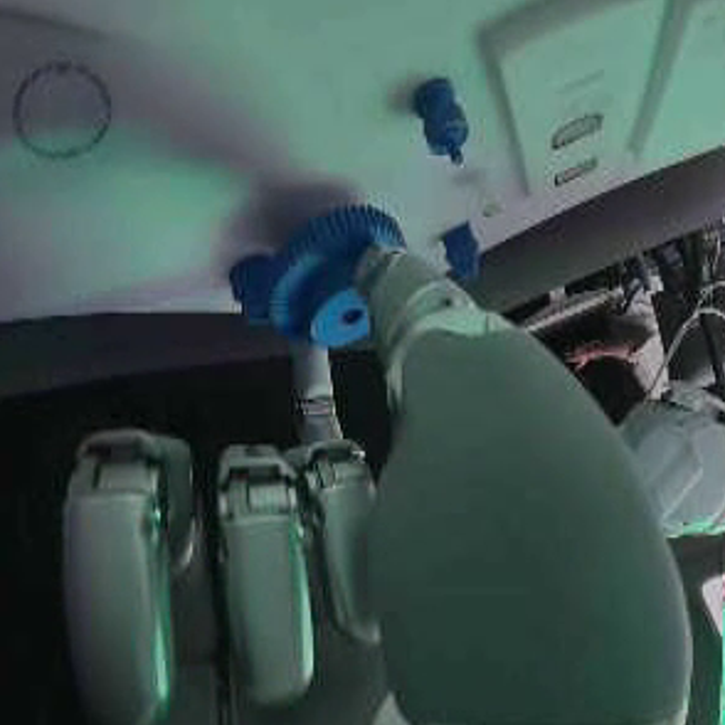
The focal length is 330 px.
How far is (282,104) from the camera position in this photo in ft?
0.273

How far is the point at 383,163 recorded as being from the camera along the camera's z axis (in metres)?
0.123

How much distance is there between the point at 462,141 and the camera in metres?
0.094

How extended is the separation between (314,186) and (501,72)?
7.3 centimetres

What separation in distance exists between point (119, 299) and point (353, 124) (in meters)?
0.115

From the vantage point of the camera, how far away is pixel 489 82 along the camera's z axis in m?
0.092

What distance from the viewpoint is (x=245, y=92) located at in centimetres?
7.5

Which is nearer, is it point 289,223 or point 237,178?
point 237,178

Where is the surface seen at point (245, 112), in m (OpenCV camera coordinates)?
(-0.033, -0.055, 0.081)

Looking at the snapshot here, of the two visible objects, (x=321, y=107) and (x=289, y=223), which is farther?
(x=289, y=223)

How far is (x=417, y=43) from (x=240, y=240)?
0.092 meters

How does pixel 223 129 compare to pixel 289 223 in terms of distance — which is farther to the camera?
pixel 289 223

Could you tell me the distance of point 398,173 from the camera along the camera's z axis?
13.1 cm

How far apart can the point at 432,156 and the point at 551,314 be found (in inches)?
62.57

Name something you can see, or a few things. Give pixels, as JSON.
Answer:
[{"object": "gear", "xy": [331, 279]}]

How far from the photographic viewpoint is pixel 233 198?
11.0 centimetres

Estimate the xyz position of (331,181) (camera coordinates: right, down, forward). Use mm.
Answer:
(-12, -56, 123)

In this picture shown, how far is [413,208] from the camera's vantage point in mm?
160
